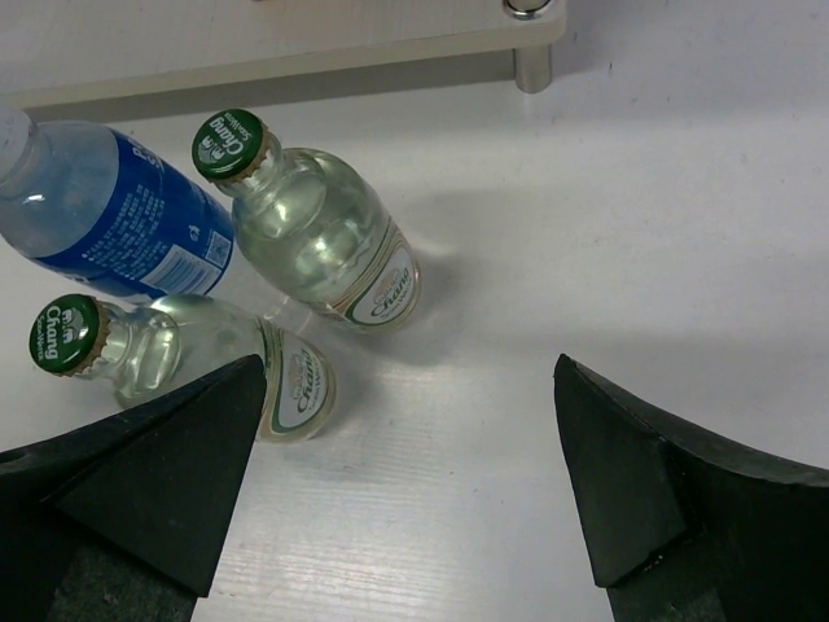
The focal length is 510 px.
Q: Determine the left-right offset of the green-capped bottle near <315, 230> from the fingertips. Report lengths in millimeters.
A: Left by 38 mm.
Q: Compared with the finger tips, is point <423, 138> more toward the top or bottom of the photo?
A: Top.
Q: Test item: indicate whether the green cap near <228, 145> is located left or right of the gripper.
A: Left.
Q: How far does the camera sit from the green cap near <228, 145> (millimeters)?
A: ~169 mm.
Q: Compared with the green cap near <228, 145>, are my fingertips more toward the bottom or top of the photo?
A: Bottom.
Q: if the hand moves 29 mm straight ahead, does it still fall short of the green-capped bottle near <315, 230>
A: Yep.
